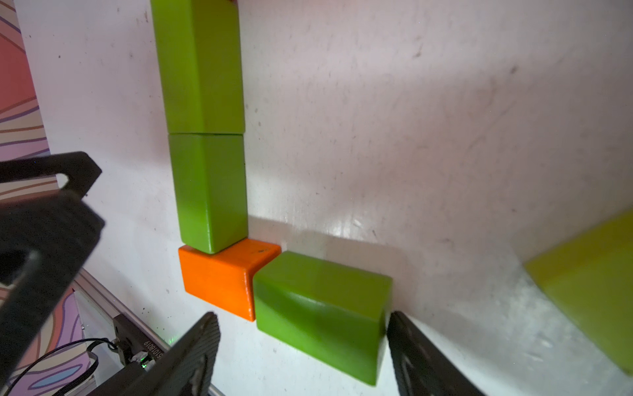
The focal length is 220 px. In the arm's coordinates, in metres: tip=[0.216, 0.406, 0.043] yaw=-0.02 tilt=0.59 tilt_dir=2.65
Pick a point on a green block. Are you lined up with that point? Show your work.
Green block: pixel (318, 308)
Where the gripper would land: (311, 320)
Offset right in the picture ≈ 0.003 m
Offset up in the picture ≈ 0.007 m
Picture right, in the arm's axes = (cos(yaw), sin(yaw)) = (cos(-0.02), sin(-0.02)) = (1.000, -0.020)
Picture up, in the arm's axes = (-sin(yaw), cos(yaw)) = (0.020, 1.000)
Move = offset right × picture right + offset up × picture up = 0.003 × (1.000, -0.020) + 0.007 × (0.020, 1.000) = (0.003, 0.007) m
New position = tip + move = (0.216, 0.406) + (0.003, 0.007) = (0.219, 0.413) m
Distance to move = √(0.003² + 0.007²) = 0.008 m
Lined up (within 0.02 m)? 0.008 < 0.02, so yes
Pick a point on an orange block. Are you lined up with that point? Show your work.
Orange block: pixel (219, 278)
Where the gripper would land: (311, 320)
Offset right in the picture ≈ -0.061 m
Offset up in the picture ≈ 0.001 m
Picture right, in the arm's axes = (cos(yaw), sin(yaw)) = (cos(-0.02), sin(-0.02)) = (1.000, -0.020)
Picture up, in the arm's axes = (-sin(yaw), cos(yaw)) = (0.020, 1.000)
Move = offset right × picture right + offset up × picture up = -0.061 × (1.000, -0.020) + 0.001 × (0.020, 1.000) = (-0.061, 0.002) m
New position = tip + move = (0.216, 0.406) + (-0.061, 0.002) = (0.155, 0.408) m
Distance to move = √((-0.061)² + 0.002²) = 0.061 m
Lined up (within 0.02 m)? 0.061 ≥ 0.02, so no
